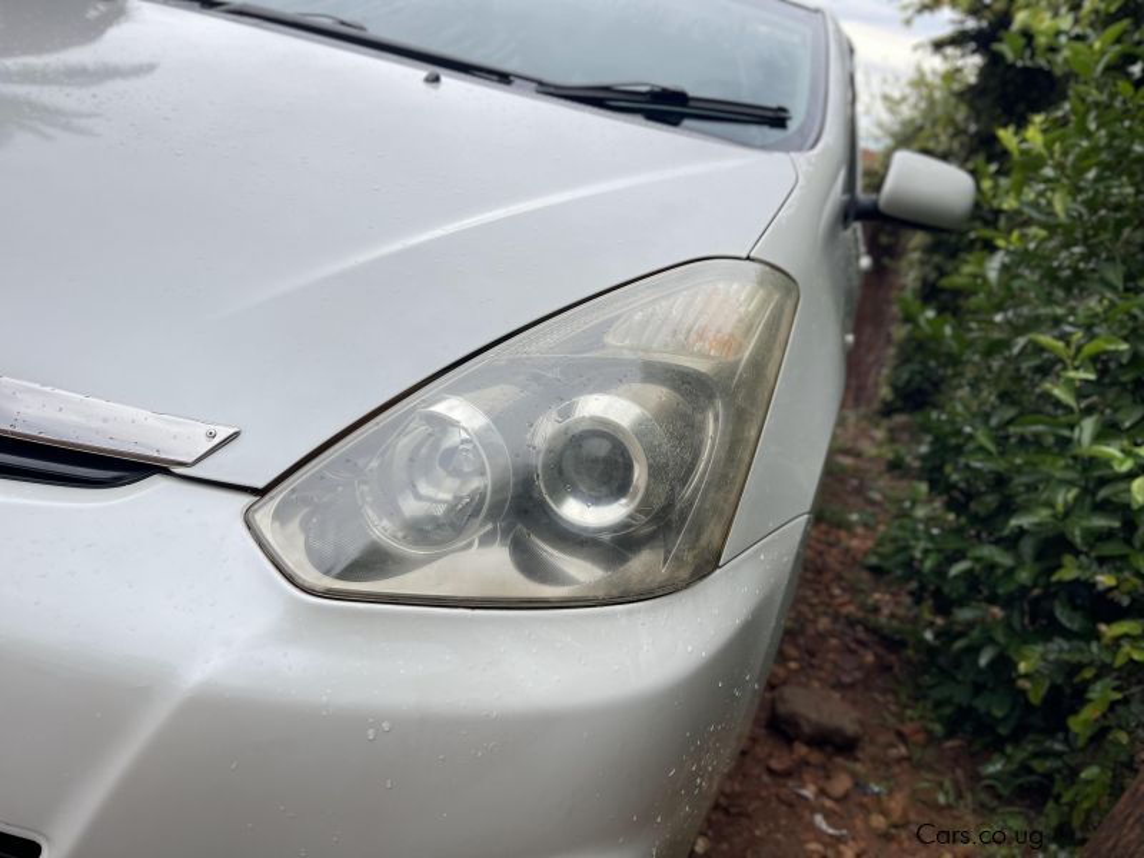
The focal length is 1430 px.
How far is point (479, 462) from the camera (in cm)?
175.7
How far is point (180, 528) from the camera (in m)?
1.67
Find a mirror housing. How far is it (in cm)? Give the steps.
Pixel: (920, 193)
Edges: (855, 200), (975, 190)
Span in pixels = √((975 - 855)² + (200 - 190)²) = 120 px
Physical span ≈ 22.2 cm
Distance = focal length × physical span / span in pixels = 1430 × 22.2 / 120 = 264.6 cm
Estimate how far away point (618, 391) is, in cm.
181.7
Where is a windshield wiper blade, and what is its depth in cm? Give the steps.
Pixel: (668, 102)
Edges: (536, 87), (788, 119)
Span in pixels = √((788 - 536)² + (119 - 87)²) = 254 px
Physical span ≈ 42.4 cm
Distance = focal length × physical span / span in pixels = 1430 × 42.4 / 254 = 238.7 cm
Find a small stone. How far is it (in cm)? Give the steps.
Pixel: (817, 717)
Edges: (775, 701), (861, 734)
Span in pixels = √((861 - 775)² + (734 - 701)²) = 92 px
Physical span ≈ 17.3 cm
Distance = focal length × physical span / span in pixels = 1430 × 17.3 / 92 = 268.9 cm
